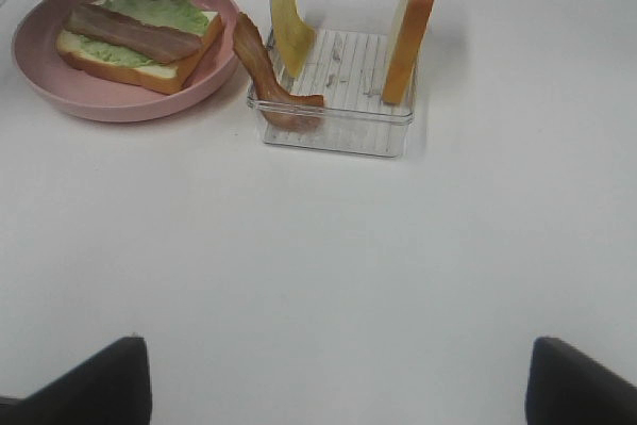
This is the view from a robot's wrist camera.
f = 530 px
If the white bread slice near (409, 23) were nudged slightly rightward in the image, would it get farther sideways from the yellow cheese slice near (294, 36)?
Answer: yes
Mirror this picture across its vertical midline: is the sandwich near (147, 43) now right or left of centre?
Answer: right
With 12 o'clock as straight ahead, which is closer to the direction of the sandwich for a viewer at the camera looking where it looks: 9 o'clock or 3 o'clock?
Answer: 9 o'clock
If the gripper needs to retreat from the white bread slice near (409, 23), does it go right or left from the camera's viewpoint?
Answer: left
